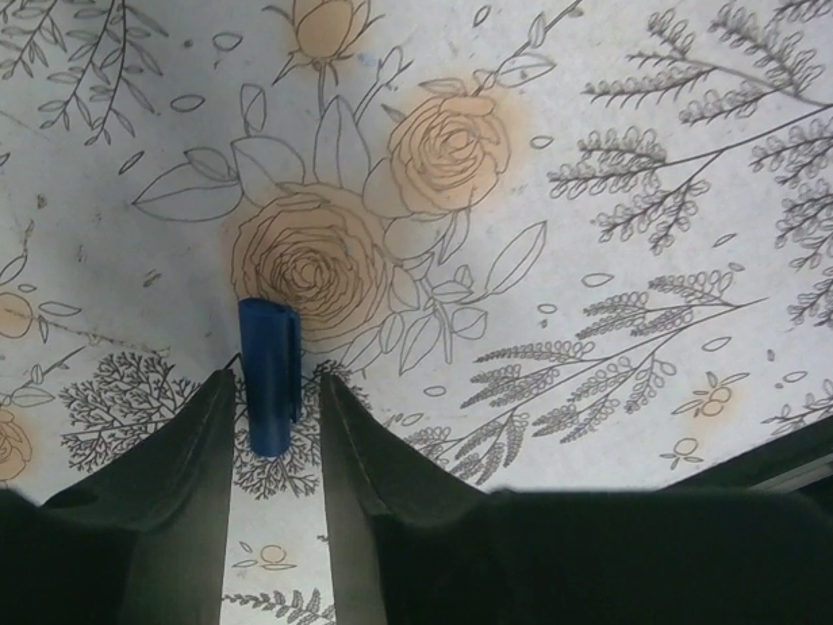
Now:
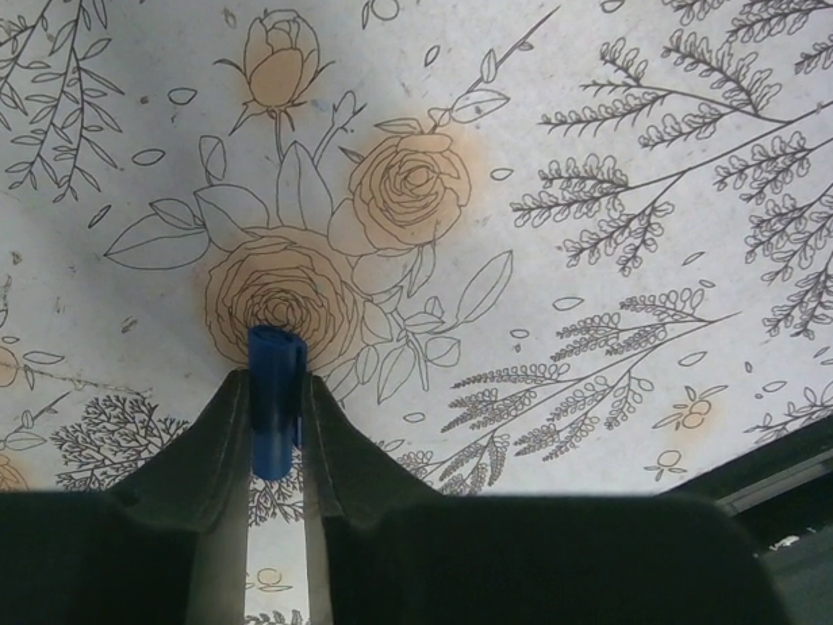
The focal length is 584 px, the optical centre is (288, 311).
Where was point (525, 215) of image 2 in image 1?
[561, 186]
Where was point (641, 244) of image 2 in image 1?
[674, 222]
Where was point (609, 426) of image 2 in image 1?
[628, 410]
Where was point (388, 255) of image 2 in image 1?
[422, 219]
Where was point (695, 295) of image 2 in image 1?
[724, 278]
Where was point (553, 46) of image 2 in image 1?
[603, 14]
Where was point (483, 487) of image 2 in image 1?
[498, 468]
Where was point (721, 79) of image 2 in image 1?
[765, 57]
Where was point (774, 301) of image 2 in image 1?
[800, 288]
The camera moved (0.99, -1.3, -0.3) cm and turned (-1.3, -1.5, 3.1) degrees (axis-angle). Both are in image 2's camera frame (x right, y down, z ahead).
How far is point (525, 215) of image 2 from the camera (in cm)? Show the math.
In image 1: (561, 186)
Lens distortion: small
With the camera's turn undone = (561, 186) rotated by (1.3, 1.5, -3.1) degrees = (574, 155)
Disparity in y = 155 - 215 = -60 px
Pixels from centre = 155 - 311 = -156 px
Depth = (focal length * move down - pixels from centre * move ahead) / disparity = (584 * (-1.3) - (-156) * (-0.3)) / (-60) = (-759.2 - 46.8) / (-60) = -806 / (-60) = 13.4 cm
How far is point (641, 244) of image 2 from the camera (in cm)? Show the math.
In image 1: (674, 222)
Lens distortion: small
With the camera's turn undone = (674, 222) rotated by (1.3, 1.5, -3.1) degrees = (692, 185)
Disparity in y = 185 - 244 = -59 px
Pixels from centre = 185 - 311 = -126 px
Depth = (focal length * move down - pixels from centre * move ahead) / disparity = (584 * (-1.3) - (-126) * (-0.3)) / (-59) = (-759.2 - 37.8) / (-59) = -797 / (-59) = 13.5 cm
